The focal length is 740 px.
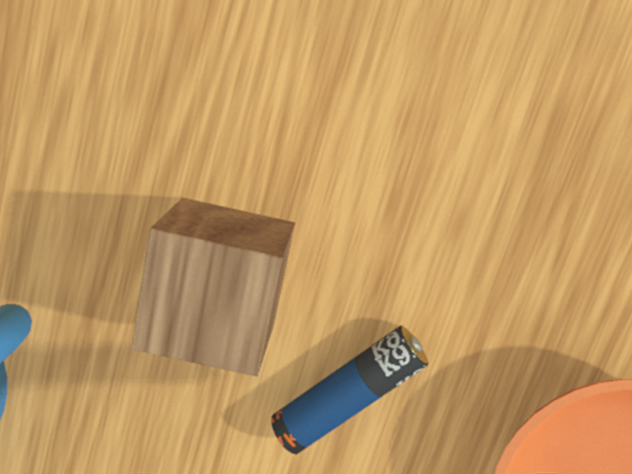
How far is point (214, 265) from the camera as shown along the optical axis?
18.8 cm

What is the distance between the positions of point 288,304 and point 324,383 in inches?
1.03

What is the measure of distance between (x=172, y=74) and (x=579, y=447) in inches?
6.56

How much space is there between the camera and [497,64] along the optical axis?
0.201 metres

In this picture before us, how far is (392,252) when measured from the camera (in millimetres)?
219

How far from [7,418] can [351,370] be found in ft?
0.378

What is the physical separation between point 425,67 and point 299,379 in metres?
0.103

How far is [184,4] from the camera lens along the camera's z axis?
0.666 feet

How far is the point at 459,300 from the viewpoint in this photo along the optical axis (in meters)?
0.221

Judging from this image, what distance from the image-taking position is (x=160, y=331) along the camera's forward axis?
19.4 cm

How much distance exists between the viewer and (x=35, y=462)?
24.8cm

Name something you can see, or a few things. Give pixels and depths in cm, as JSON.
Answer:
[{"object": "block", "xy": [212, 285], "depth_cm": 18.9}, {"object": "battery", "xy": [348, 390], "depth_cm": 21.7}]

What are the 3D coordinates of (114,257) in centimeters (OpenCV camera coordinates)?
(-6.1, 0.6, 22.5)

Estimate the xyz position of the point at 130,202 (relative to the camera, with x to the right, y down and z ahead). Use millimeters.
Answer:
(-55, -10, 220)

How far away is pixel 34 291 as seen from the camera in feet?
0.756
